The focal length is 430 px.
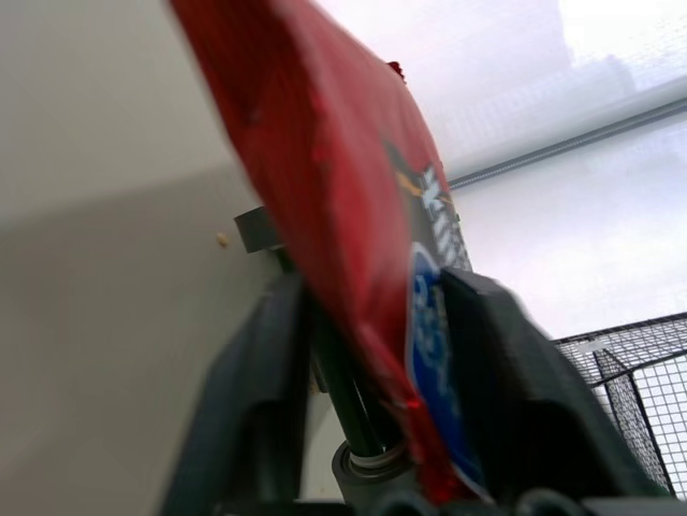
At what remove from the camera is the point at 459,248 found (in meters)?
0.15

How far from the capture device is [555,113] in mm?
823

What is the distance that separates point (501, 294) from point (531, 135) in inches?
34.38

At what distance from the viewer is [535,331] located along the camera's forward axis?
7.5 centimetres

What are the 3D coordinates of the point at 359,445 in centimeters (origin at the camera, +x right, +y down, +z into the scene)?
(0.4, 4.6, 10.4)

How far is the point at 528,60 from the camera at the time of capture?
30.85 inches

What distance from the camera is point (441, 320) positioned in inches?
3.67

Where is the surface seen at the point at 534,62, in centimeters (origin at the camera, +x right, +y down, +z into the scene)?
(35.4, -36.6, 78.4)

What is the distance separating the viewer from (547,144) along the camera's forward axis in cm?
85.0

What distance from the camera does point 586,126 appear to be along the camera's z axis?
83.2 centimetres

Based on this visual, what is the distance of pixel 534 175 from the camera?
2.850 ft

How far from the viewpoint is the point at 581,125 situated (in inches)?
32.72

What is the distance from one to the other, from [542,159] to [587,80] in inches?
6.34

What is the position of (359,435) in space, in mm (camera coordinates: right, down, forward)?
(4, 43, 102)
